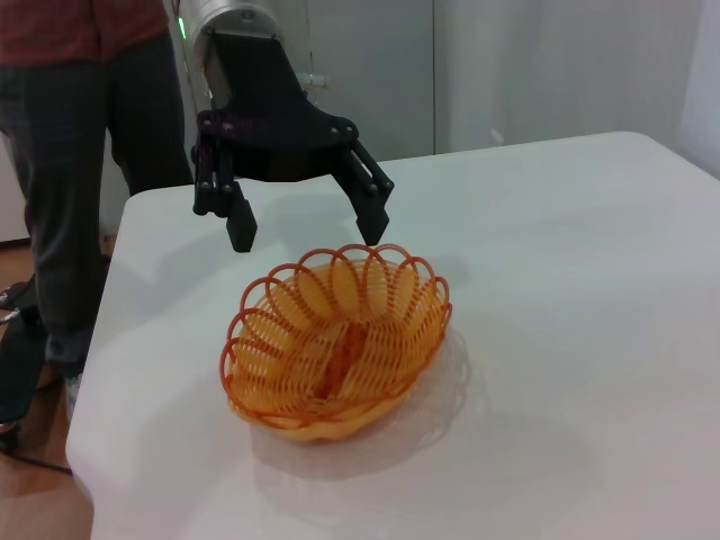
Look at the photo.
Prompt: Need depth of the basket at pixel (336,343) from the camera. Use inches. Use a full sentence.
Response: The distance from the camera to the basket at pixel (336,343) is 19.1 in.

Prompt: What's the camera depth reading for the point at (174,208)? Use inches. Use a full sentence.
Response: The camera is separated from the point at (174,208) by 27.2 in.

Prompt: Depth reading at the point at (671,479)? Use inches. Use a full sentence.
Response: The point at (671,479) is at a depth of 15.5 in.

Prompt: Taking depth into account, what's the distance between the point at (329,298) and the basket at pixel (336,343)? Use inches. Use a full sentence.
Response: Measured in 3D, the distance from the point at (329,298) to the basket at pixel (336,343) is 1.5 in.

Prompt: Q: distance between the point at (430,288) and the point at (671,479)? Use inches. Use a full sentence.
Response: The estimated distance from the point at (671,479) to the point at (430,288) is 7.6 in.

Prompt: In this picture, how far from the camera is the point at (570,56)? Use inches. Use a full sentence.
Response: The depth of the point at (570,56) is 40.5 in.

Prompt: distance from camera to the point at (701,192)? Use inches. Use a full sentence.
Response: The distance from the camera to the point at (701,192) is 27.5 in.

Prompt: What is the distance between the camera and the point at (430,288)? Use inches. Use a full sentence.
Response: The range from the camera to the point at (430,288) is 19.3 in.

